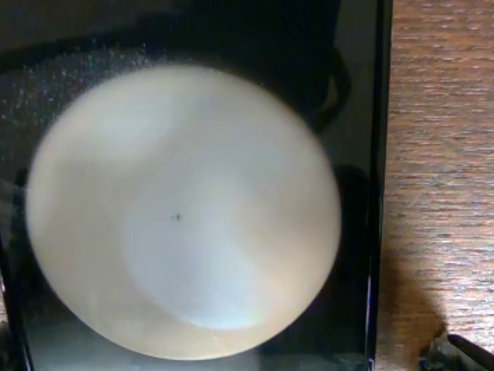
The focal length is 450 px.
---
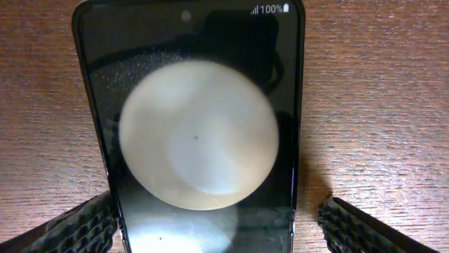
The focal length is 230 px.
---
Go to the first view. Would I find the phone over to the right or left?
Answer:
left
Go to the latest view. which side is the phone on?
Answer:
left
